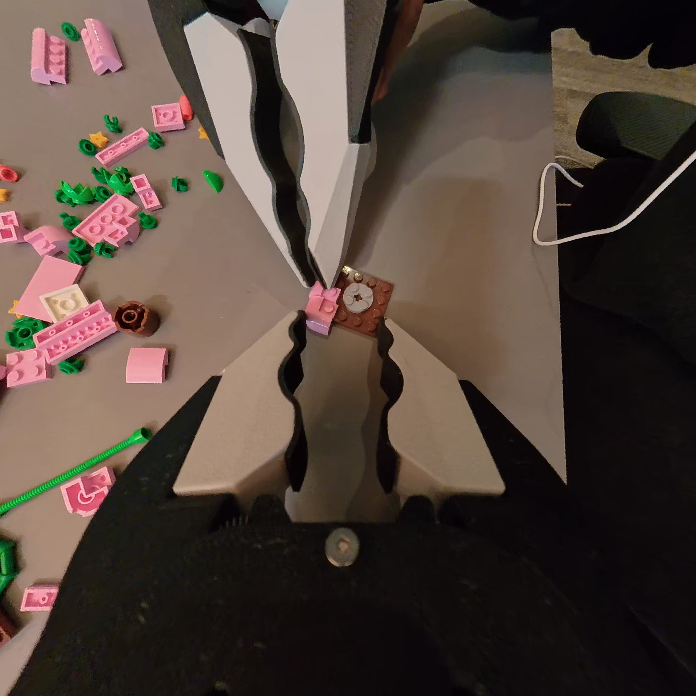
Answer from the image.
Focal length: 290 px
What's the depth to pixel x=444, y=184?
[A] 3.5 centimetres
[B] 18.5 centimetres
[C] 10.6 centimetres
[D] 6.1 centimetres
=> [B] 18.5 centimetres
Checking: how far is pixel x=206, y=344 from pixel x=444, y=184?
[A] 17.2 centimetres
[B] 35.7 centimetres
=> [A] 17.2 centimetres
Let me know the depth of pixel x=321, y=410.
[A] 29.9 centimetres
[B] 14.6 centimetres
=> [B] 14.6 centimetres
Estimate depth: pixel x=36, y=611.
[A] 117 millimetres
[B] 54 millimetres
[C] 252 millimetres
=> [A] 117 millimetres
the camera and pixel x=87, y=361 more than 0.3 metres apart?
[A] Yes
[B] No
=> [B] No
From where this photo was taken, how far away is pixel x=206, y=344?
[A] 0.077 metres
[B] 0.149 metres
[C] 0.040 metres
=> [B] 0.149 metres
